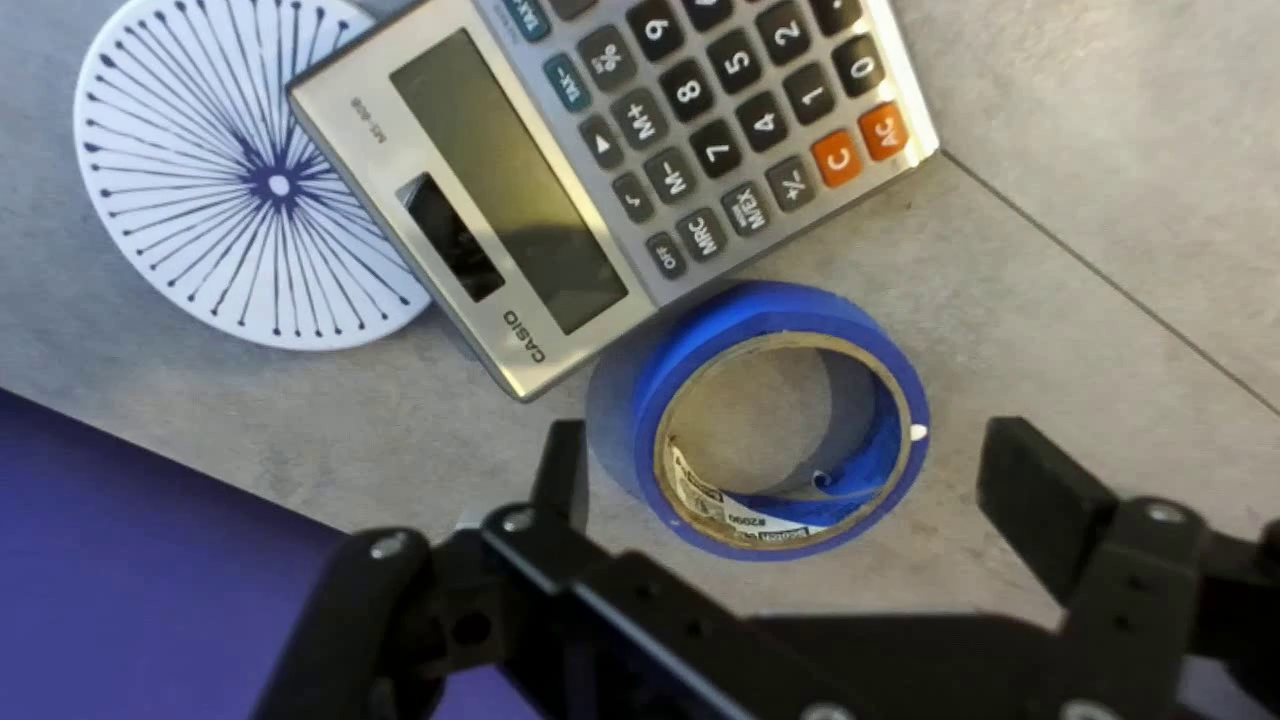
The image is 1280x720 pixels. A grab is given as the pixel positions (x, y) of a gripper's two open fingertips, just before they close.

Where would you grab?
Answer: [[832, 388], [936, 350]]

